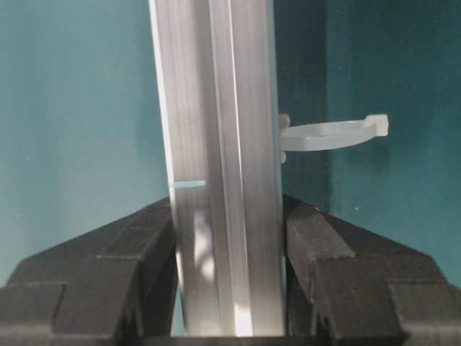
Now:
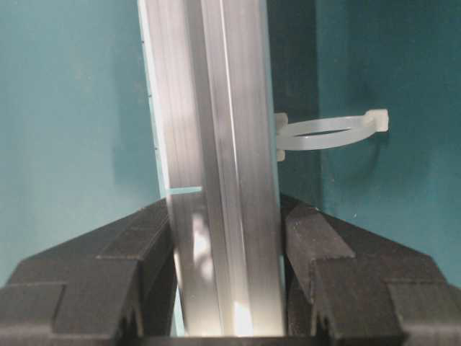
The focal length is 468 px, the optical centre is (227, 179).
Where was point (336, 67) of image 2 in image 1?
[342, 74]
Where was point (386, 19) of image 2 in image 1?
[389, 31]
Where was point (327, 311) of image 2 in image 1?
on the gripper
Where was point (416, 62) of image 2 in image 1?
[416, 71]
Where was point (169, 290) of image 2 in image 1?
on the gripper
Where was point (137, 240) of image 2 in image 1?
on the gripper
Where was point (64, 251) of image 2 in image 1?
on the gripper
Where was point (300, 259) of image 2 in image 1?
on the gripper
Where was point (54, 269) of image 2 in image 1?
on the gripper
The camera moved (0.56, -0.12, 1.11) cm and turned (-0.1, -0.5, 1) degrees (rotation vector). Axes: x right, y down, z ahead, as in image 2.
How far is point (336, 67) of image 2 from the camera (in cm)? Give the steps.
Same point in image 1: (342, 74)
Lens distortion: small
With the camera's turn undone = (342, 74) rotated by (0.1, 0.5, -1) degrees = (345, 71)
Disparity in x = 345 - 336 = 9 px, too small to triangulate
Estimated depth ≈ 16.4 cm
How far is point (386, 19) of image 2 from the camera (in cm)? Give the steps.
Same point in image 1: (389, 31)
Lens distortion: small
With the camera's turn undone = (389, 31) rotated by (0.1, 0.5, -1) degrees = (391, 27)
Disparity in y = 27 - 19 = 8 px, too small to triangulate
Estimated depth ≈ 15.9 cm
